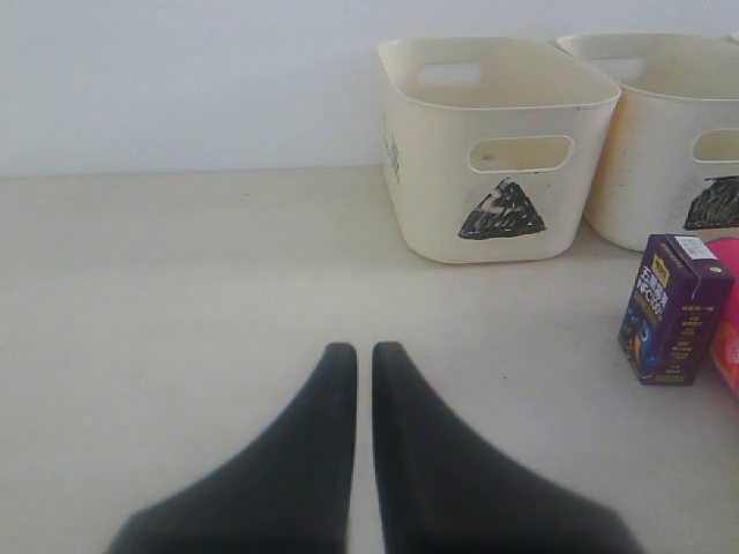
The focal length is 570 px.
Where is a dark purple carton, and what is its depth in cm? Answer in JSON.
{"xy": [684, 285], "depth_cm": 32.8}
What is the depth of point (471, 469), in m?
0.069
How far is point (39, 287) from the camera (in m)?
0.482
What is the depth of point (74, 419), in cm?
36.0
